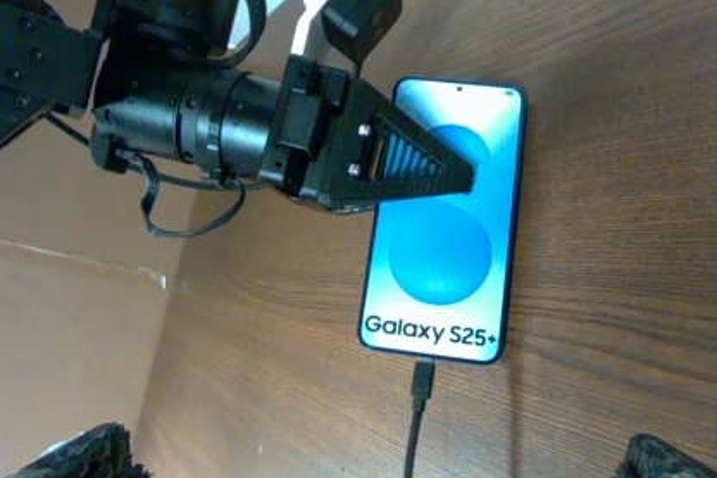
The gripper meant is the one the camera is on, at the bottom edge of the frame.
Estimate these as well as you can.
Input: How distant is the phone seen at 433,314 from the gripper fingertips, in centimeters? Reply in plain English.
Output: The Euclidean distance from the gripper fingertips to the phone seen at 433,314 is 20.4 cm.
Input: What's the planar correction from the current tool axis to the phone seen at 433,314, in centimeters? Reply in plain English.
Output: The sideways and vertical offset from the gripper's axis to the phone seen at 433,314 is 2.6 cm right and 8.2 cm down.
